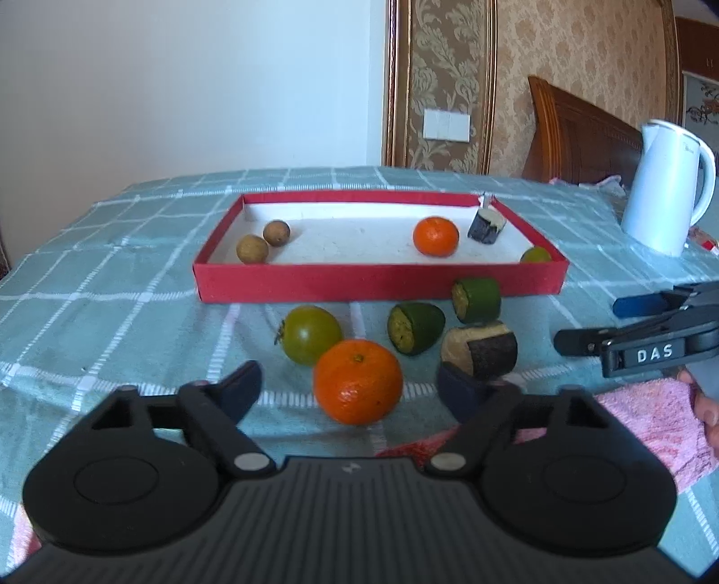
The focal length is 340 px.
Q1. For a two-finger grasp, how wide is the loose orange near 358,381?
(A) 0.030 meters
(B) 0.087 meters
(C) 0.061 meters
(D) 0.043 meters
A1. D

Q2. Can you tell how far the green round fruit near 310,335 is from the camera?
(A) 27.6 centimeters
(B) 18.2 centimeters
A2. B

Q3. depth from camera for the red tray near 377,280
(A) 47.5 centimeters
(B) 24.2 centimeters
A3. B

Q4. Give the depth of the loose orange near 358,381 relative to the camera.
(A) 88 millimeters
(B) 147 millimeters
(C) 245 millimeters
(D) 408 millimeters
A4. B

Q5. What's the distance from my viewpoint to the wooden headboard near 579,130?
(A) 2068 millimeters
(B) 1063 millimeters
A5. B

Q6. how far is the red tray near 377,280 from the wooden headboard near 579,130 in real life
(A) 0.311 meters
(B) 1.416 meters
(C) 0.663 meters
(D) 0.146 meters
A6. B

